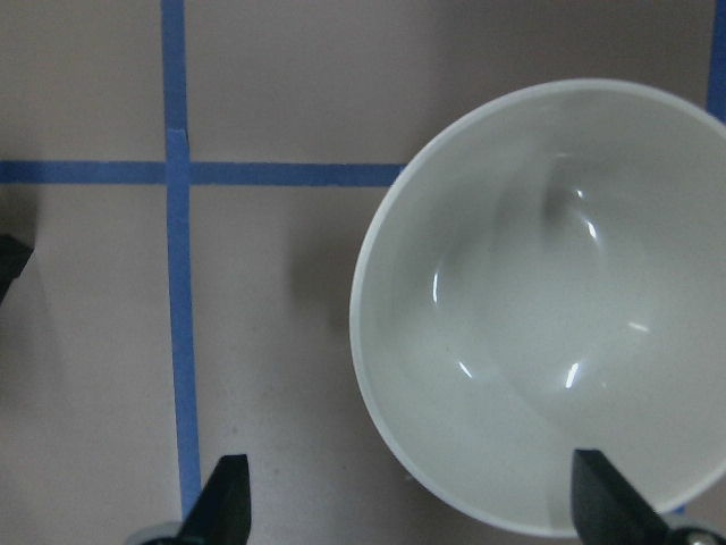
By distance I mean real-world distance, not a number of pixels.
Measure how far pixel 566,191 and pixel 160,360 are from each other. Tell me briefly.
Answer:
The estimated distance from pixel 160,360 to pixel 566,191 is 194 millimetres.
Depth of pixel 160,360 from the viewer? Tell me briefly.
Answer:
Pixel 160,360 lies at roughly 241 millimetres from the camera.
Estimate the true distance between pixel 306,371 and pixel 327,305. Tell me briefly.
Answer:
The straight-line distance between pixel 306,371 and pixel 327,305 is 32 millimetres.
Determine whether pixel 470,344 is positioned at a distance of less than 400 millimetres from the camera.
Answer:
yes
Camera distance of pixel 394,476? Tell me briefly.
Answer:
In camera coordinates, pixel 394,476 has a depth of 252 millimetres.
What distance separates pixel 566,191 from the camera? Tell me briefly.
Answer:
In camera coordinates, pixel 566,191 has a depth of 222 millimetres.
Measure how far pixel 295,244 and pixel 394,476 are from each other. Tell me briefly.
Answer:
The estimated distance from pixel 394,476 to pixel 295,244 is 120 millimetres.
